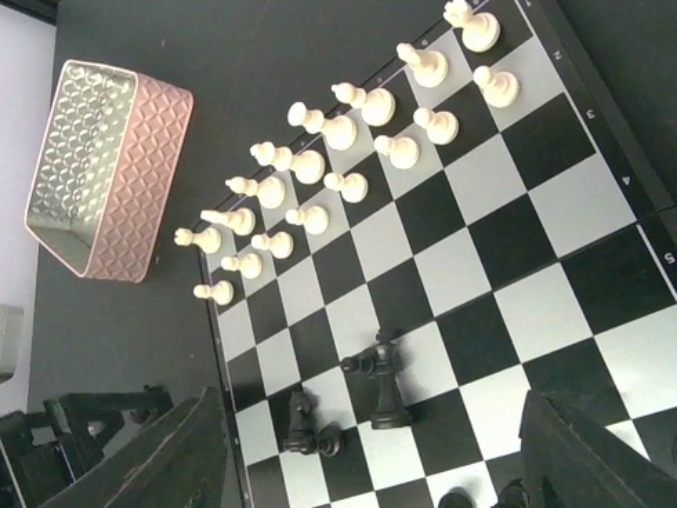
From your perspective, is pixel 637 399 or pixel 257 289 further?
pixel 257 289

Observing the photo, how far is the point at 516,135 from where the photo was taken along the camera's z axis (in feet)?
0.763

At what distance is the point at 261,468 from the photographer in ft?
1.048

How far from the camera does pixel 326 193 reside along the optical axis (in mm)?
307

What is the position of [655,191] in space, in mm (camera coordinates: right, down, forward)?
(116, -23, 193)

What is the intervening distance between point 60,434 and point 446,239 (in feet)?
0.740

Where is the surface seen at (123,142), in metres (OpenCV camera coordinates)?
(-0.165, -0.086, 0.418)

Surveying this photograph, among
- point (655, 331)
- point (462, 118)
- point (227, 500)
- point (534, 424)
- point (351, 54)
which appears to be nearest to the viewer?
point (534, 424)

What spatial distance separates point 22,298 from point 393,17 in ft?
2.042

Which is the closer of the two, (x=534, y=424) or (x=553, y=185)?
(x=534, y=424)

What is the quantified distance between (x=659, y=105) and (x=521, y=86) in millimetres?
56

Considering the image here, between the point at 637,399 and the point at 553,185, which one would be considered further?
the point at 553,185

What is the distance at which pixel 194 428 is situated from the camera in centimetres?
8.1

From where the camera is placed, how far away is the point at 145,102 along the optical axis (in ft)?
1.381

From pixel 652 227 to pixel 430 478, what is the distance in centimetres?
14.2

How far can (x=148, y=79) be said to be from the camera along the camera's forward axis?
0.421 m

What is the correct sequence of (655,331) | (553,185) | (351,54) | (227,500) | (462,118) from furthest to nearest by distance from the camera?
(227,500) > (351,54) > (462,118) > (553,185) > (655,331)

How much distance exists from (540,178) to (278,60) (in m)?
0.227

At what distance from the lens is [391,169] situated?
277 millimetres

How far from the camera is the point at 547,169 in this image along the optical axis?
0.726 ft

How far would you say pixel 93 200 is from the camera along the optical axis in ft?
1.867

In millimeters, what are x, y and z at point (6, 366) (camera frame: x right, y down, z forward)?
(-181, 61, 301)

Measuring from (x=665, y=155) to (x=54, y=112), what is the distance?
21.08 inches
